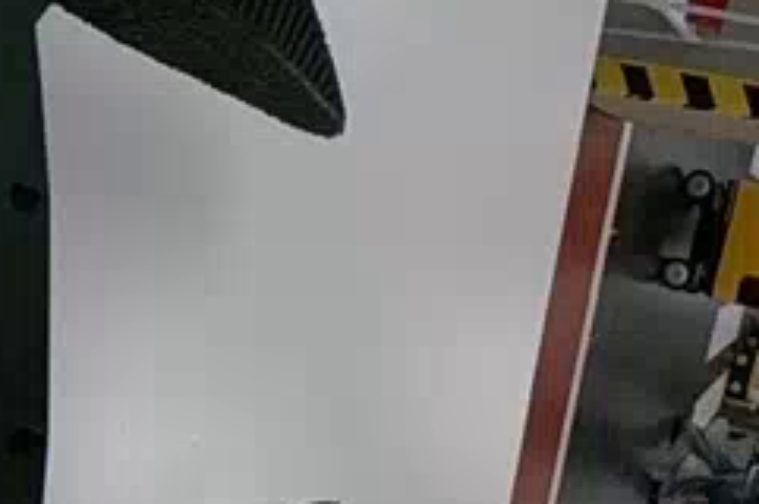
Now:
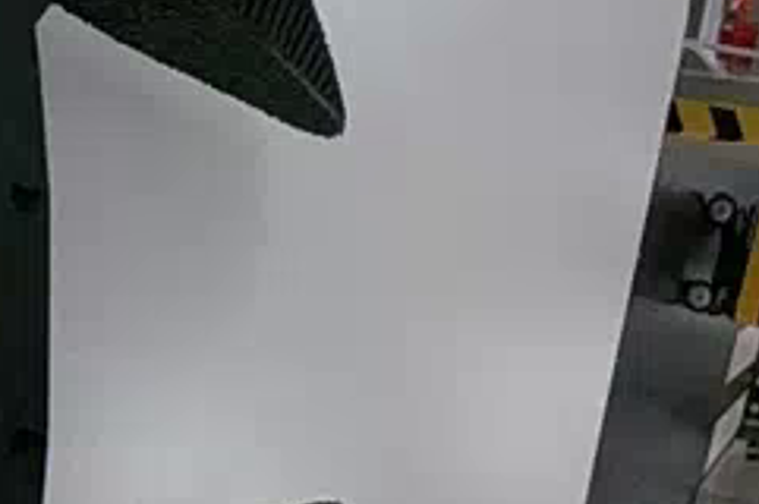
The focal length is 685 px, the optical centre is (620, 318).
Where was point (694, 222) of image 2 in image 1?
[672, 197]
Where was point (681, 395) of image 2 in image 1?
[660, 374]
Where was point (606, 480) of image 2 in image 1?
[582, 460]
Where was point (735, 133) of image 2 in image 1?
[707, 102]
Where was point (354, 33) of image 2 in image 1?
out of view
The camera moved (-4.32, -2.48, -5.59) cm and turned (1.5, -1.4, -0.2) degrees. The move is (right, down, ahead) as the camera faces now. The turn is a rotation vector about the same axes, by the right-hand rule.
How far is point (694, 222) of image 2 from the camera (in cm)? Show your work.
In image 1: (672, 197)
Lens distortion: small
Corrected for the turn = (672, 197) rotated by (-1.5, 1.4, 0.2) degrees = (689, 215)
Disparity in y = 215 − 222 = -7 px, too small to triangulate
Depth by eye ≈ 408.2 cm
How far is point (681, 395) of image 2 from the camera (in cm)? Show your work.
In image 1: (660, 374)
Lens distortion: small
Corrected for the turn = (660, 374) rotated by (-1.5, 1.4, 0.2) degrees = (677, 392)
Disparity in x = 677 − 681 = -4 px, too small to triangulate
Depth by eye ≈ 488.2 cm
